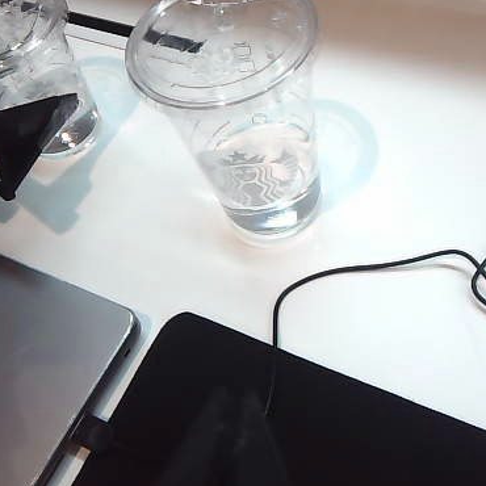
sideways offset of the upright cup at pixel (8, 55) from fingertips ... left by 7 inches
